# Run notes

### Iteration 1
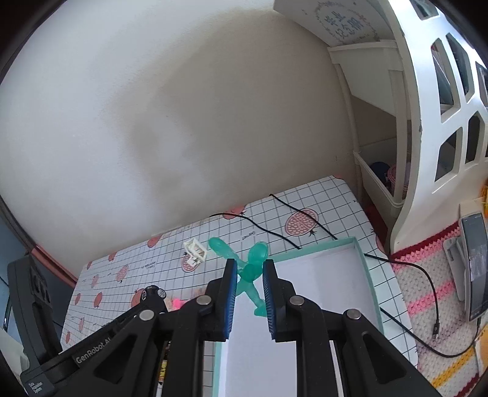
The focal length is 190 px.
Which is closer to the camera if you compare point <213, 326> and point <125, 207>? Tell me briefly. I'd say point <213, 326>.
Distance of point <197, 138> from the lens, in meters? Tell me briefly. The depth is 0.427 m.

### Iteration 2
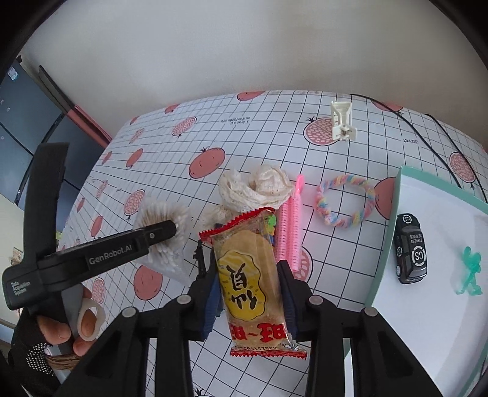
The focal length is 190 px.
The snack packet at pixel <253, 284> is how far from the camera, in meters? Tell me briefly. That's 0.094 m.
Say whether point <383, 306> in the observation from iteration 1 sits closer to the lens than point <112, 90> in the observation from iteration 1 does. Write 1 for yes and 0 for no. 1
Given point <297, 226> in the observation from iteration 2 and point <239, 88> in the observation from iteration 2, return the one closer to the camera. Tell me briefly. Closer: point <297, 226> in the observation from iteration 2
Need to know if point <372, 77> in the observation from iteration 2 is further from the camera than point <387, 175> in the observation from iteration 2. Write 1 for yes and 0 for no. 1
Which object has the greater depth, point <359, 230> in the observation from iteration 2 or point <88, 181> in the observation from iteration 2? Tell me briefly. Point <88, 181> in the observation from iteration 2 is further away.
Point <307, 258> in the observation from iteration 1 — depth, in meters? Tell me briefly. Somewhere near 0.292 m.
